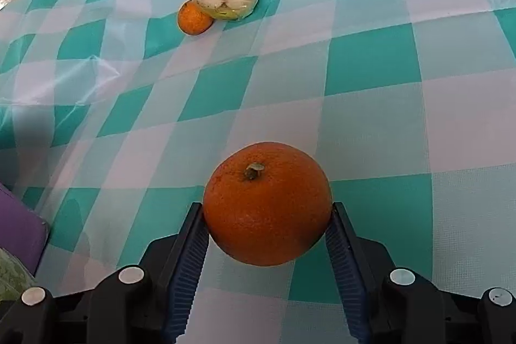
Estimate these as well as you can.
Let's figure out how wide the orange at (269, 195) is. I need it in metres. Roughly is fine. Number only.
0.04

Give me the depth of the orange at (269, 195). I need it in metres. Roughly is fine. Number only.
0.10

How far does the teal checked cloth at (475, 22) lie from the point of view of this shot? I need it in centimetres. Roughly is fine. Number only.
17

